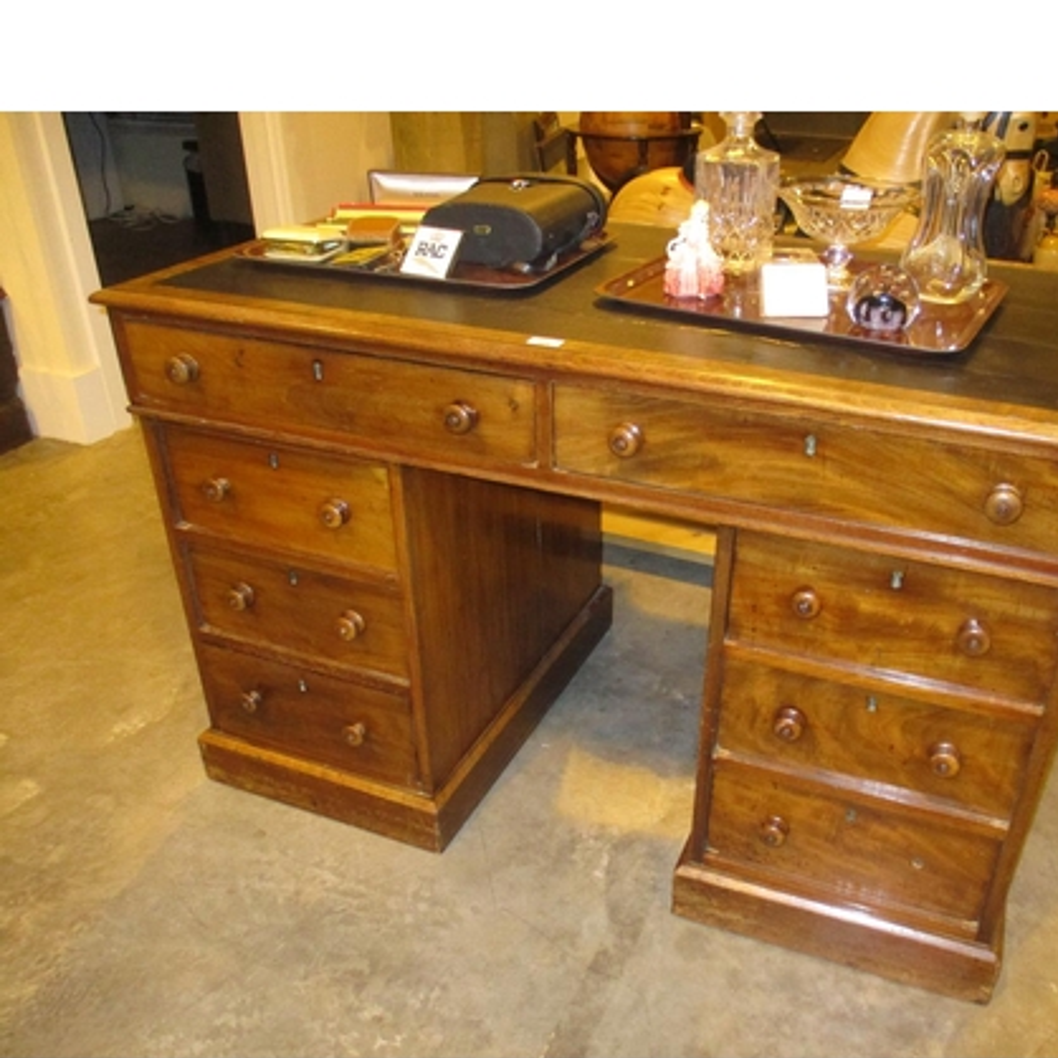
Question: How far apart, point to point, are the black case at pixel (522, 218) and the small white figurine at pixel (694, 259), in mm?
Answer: 234 mm

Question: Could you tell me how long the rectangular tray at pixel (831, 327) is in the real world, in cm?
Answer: 45.2 cm

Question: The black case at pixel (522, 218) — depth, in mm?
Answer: 1861 mm

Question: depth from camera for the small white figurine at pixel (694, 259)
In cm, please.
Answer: 179.0 cm

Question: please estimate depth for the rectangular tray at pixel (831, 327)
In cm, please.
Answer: 171.9 cm

